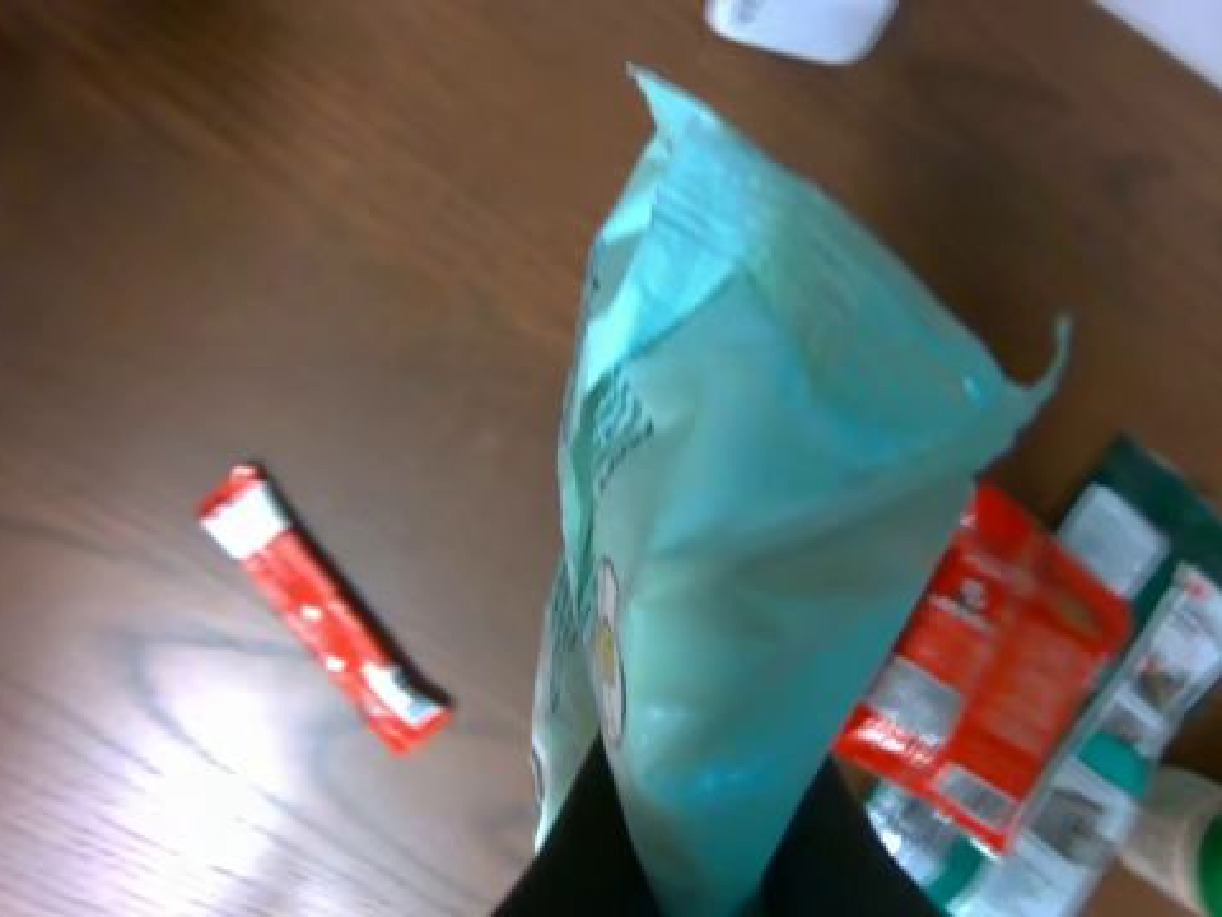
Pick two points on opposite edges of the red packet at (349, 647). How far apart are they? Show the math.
True span ~ 15.7 cm
Opposite edges: (222, 486), (422, 740)
Apparent span = sqrt((422 - 222)**2 + (740 - 486)**2) = 323 px
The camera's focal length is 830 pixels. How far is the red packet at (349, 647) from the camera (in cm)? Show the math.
Distance = focal length * true span / apparent span = 830 * 15.7 / 323 = 40.3 cm
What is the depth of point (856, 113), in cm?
46.6
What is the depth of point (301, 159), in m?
0.41
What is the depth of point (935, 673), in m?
0.42
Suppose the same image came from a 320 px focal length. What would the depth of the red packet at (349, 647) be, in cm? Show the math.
Distance = focal length * true span / apparent span = 320 * 15.7 / 323 = 15.6 cm
